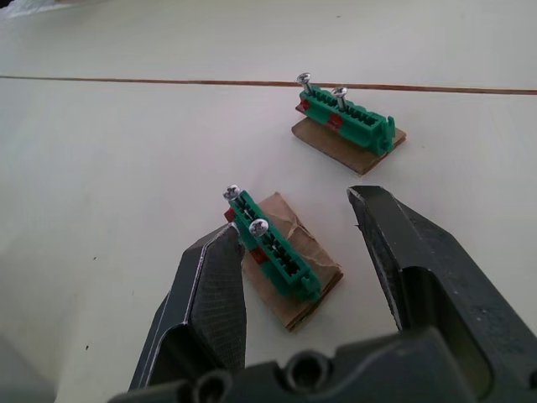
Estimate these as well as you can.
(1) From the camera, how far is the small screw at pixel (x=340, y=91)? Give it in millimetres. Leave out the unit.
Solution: 144
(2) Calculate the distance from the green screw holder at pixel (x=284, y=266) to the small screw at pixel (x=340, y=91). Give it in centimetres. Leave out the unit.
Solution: 8.2
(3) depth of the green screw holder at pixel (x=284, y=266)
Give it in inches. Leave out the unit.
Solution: 4.4
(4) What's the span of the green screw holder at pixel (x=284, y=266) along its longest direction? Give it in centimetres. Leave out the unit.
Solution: 4.7
